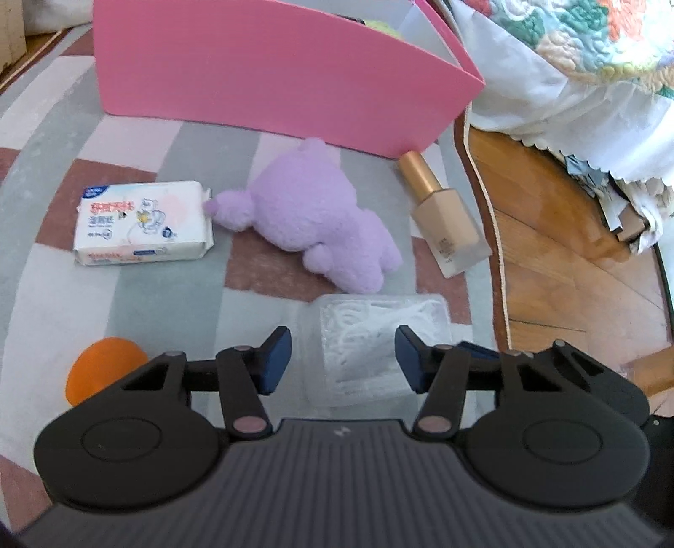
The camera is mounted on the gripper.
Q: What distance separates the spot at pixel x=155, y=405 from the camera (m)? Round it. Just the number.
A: 0.06
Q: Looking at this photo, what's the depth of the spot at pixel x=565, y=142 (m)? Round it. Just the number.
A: 0.44
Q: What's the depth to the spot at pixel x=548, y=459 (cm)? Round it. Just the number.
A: 4
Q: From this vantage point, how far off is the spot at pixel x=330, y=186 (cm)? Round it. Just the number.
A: 18
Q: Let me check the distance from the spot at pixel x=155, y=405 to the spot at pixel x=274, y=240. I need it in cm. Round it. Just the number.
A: 12
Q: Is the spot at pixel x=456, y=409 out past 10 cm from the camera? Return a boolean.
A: false
